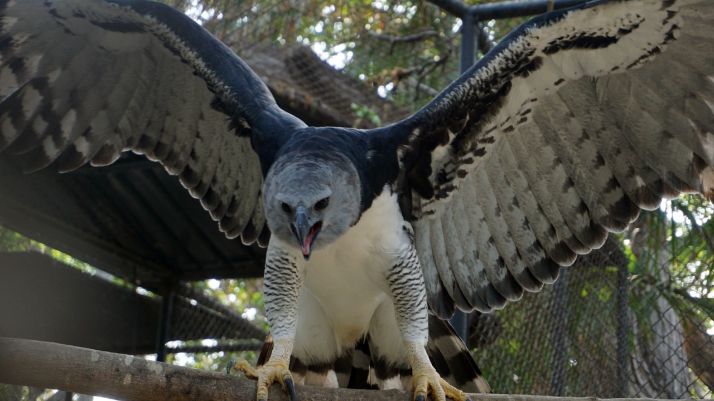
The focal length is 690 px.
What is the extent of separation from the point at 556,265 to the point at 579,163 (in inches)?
21.4

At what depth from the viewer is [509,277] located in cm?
362

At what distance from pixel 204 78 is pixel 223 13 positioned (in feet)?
2.91

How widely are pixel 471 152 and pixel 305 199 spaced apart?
46.2 inches

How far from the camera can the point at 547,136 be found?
3.47 meters

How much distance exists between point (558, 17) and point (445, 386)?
5.49ft

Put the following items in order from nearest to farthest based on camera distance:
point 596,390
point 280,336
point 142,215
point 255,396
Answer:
point 255,396 → point 280,336 → point 596,390 → point 142,215

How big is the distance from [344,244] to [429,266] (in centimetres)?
82

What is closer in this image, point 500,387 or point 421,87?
point 500,387

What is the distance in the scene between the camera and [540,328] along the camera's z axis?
14.5ft

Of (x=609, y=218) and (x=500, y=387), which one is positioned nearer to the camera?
(x=609, y=218)

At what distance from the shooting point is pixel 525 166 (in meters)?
3.55

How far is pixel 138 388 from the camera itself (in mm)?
2314

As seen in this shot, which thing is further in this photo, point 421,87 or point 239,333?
point 421,87

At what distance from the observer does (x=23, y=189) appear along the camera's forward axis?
4.29 metres

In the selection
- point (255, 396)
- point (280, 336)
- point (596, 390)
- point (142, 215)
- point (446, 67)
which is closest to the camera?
point (255, 396)

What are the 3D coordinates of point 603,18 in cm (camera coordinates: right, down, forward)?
(108, -80, 302)

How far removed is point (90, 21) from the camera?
3.62m

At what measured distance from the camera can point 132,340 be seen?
198 inches

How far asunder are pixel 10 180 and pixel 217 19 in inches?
63.9

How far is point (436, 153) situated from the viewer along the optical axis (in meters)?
3.44

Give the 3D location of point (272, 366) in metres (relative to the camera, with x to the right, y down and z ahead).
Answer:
(-0.35, 0.68, 2.84)

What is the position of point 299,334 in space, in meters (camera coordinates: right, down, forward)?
(-0.29, 0.68, 3.48)
